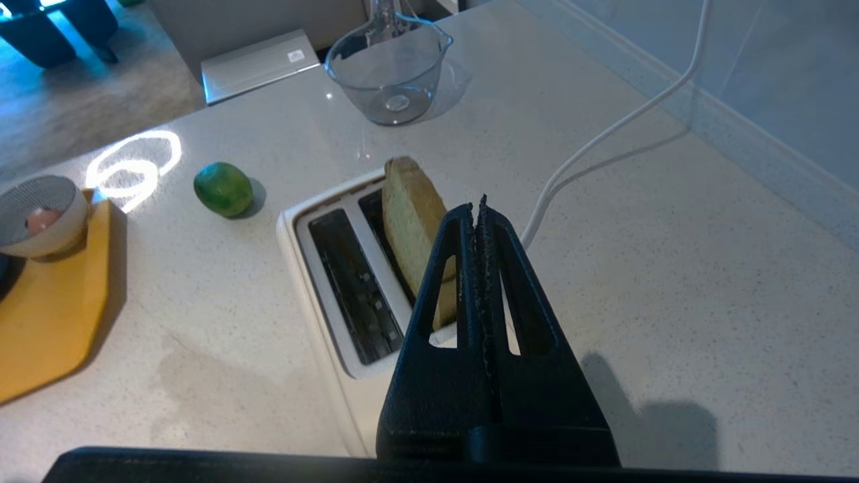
Prompt: How wide is the lime, for grasping purposes in centimetres?
Response: 7.5cm.

Prompt: Is it the bread or the lime that's closer to the camera?
Response: The bread.

Prompt: Distance from the bread to the lime in centimetres?
Response: 37.5cm.

